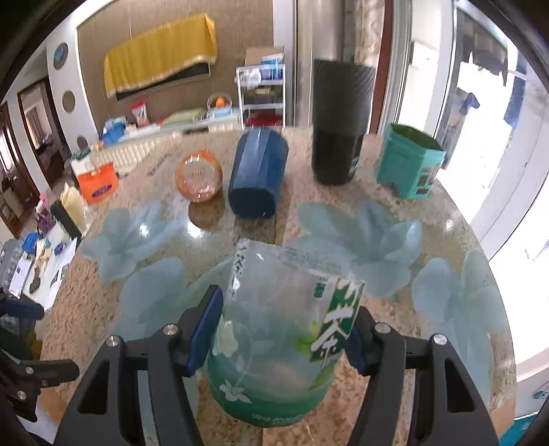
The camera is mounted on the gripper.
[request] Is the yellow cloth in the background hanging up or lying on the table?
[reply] The yellow cloth is hanging up.
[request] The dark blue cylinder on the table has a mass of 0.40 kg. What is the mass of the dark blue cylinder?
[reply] The dark blue cylinder has a mass of 0.40 kg.
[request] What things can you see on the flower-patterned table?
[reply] On the table there are a translucent green container with white floral decoration, a small orange-rimmed round object, a dark blue cylinder, a tall black cylinder and a green container.
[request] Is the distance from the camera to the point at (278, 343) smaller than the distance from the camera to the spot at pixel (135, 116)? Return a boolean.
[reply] True
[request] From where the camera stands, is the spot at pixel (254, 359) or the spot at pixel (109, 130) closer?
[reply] spot at pixel (254, 359)
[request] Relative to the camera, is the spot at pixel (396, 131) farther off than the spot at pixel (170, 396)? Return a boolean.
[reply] True
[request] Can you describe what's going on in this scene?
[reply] A black two-fingered gripper is reaching around a translucent green container with a white floral pattern on a speckled table with flower designs. Other objects, including a dark blue cylinder, a tall black cylinder and a green container, stand or lie farther back on the table. Behind the table are a cluttered surface, a small white shelf and a yellow cloth hanging by the wall.
